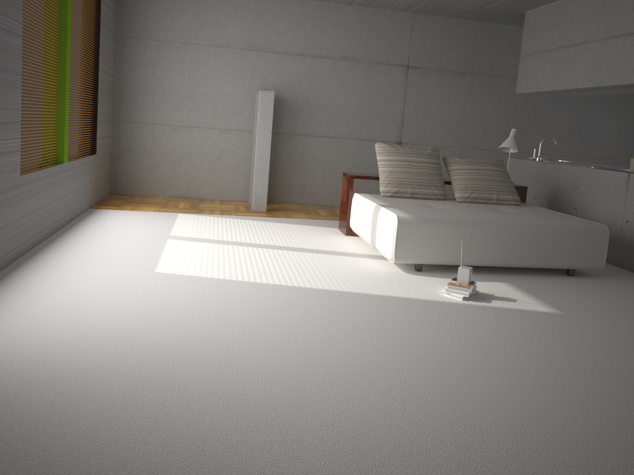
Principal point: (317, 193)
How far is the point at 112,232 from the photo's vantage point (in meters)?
5.58

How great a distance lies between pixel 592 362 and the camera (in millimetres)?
3195

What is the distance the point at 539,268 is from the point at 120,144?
5961 millimetres

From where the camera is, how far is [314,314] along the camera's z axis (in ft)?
11.9

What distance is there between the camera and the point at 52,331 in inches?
118

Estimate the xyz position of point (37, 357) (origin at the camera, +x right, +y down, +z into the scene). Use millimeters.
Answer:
(-1375, 805, 2693)

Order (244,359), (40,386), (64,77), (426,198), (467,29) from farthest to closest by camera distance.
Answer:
(467,29)
(426,198)
(64,77)
(244,359)
(40,386)

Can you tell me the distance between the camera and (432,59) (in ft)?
28.8

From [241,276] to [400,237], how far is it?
145 cm

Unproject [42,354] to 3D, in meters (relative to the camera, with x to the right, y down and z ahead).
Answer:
(-1.37, 0.80, 2.73)

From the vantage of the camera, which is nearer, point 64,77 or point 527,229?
point 527,229

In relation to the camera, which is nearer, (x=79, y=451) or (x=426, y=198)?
(x=79, y=451)

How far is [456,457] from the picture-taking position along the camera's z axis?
213 centimetres

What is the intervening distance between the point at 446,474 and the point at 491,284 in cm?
293

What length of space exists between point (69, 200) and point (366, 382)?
171 inches

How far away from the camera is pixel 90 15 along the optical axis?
724 centimetres

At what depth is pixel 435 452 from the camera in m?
2.15

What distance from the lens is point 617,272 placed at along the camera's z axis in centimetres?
563

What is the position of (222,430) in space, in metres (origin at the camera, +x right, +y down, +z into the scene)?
(-0.38, 0.95, 2.18)

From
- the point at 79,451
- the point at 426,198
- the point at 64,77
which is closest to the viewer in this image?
the point at 79,451

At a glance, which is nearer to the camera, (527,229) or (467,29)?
(527,229)

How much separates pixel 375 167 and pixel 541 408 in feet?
21.1

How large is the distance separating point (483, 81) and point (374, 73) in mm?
1848
